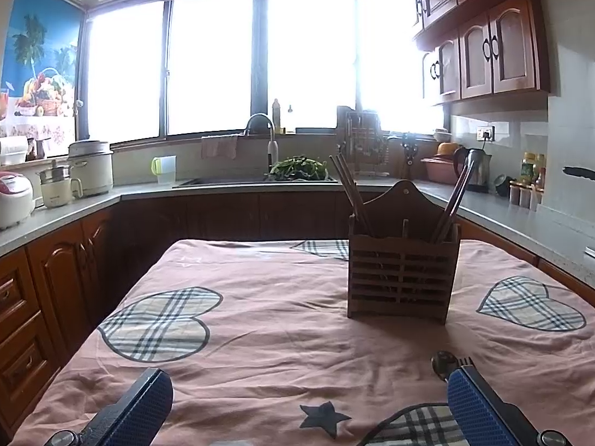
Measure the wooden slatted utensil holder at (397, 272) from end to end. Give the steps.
Real size ≈ 19.0 cm
Edges: (398, 315), (408, 181)
Size in pixels = sqrt((408 - 398)^2 + (315 - 181)^2) = 134 px
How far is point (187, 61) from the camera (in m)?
1.90
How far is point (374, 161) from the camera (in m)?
1.83
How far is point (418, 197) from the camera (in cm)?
45.2
